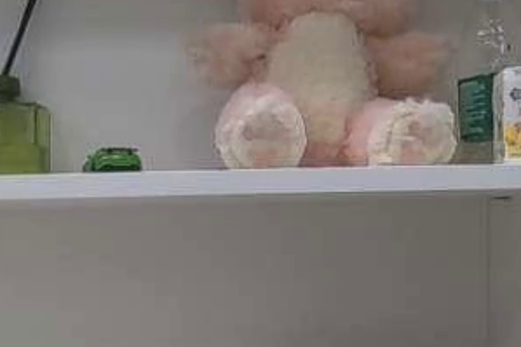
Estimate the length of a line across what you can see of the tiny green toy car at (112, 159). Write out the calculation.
Physical size ~ 4.3 cm
Edge pixels: (86, 159), (142, 159)
Size in pixels = 142 - 86 = 56 px
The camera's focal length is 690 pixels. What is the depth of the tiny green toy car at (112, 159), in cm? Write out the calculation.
Depth = focal length * physical size / size in pixels = 690 * 4.3 / 56 = 53.0 cm
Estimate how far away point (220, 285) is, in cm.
73.6
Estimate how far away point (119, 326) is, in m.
0.738
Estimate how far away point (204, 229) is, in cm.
73.2
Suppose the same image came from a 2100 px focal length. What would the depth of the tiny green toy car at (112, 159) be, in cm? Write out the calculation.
Depth = focal length * physical size / size in pixels = 2100 * 4.3 / 56 = 161.2 cm
